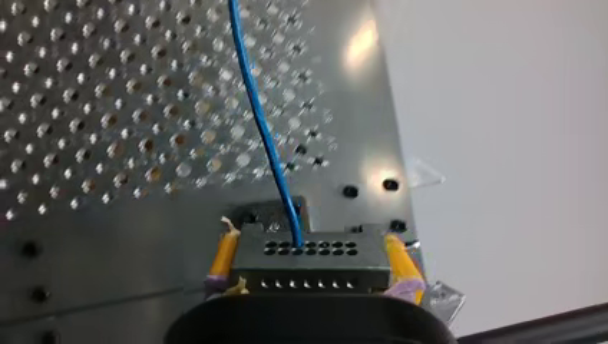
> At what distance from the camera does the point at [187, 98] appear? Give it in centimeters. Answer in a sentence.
Looking through the camera, the point at [187, 98] is about 29.2 cm away.
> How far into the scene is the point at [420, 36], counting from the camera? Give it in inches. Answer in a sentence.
Relative to the camera, the point at [420, 36] sits at a depth of 12.5 in.
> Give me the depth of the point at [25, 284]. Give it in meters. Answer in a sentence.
From the viewpoint of this photo, the point at [25, 284] is 0.280 m away.
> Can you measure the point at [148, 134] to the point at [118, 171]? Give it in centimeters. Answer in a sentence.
The segment joining the point at [148, 134] and the point at [118, 171] has a length of 3.2 cm.
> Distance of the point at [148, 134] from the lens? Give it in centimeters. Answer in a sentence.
The point at [148, 134] has a depth from the camera of 28.9 cm.
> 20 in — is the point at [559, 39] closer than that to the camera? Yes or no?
Yes
